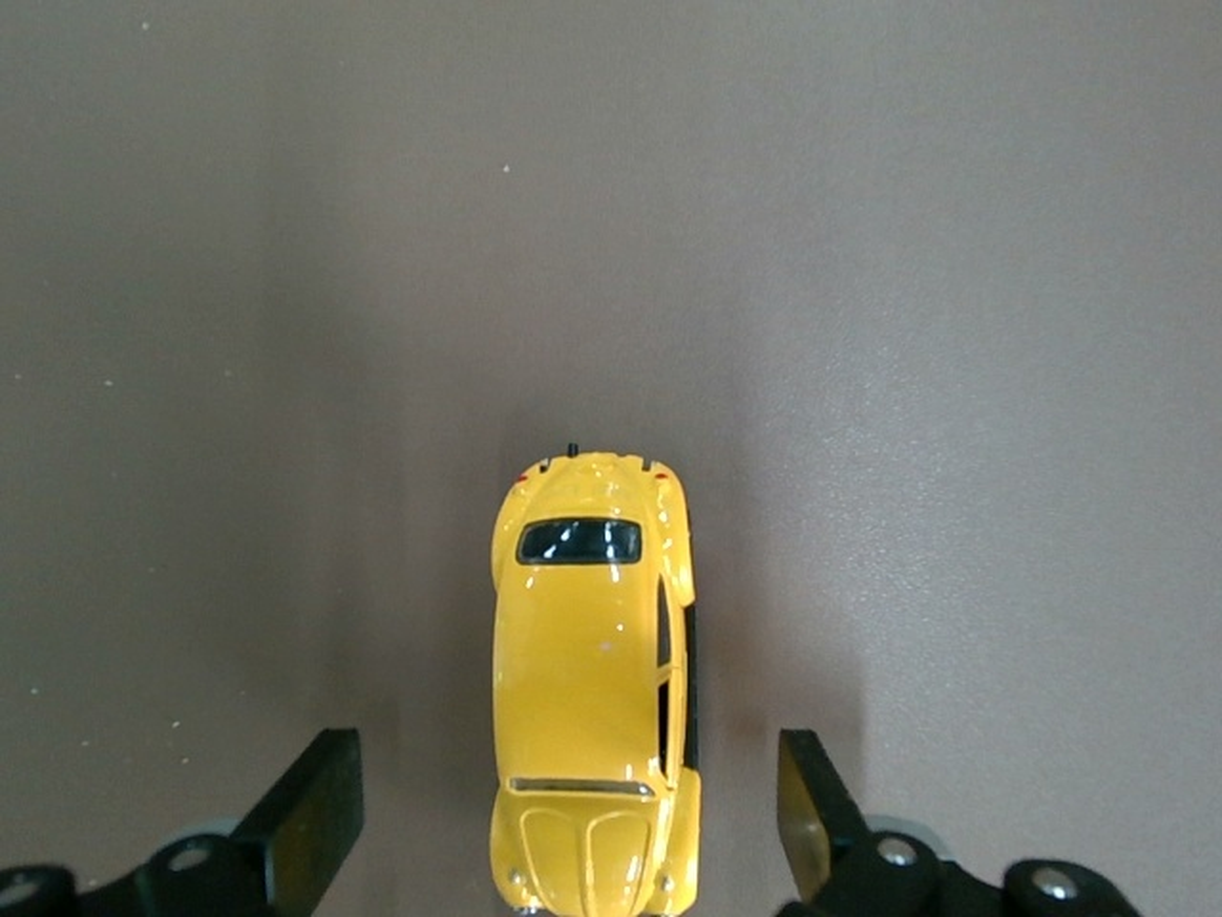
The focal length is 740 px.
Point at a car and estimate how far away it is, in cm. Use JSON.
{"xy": [596, 810], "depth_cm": 15.0}
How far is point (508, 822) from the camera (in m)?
0.156
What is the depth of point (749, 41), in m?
0.186
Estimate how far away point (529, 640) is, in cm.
15.0
